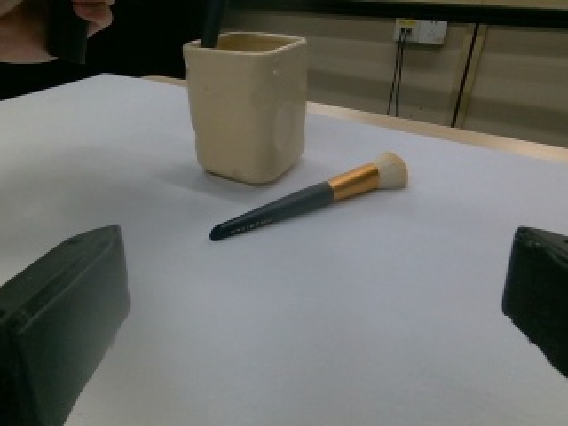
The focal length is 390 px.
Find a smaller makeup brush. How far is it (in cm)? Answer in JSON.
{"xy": [313, 201], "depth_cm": 29.3}
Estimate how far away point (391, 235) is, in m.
0.271
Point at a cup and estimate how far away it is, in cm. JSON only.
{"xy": [247, 105], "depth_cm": 28.7}
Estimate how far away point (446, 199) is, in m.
0.308
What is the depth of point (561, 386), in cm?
17.5
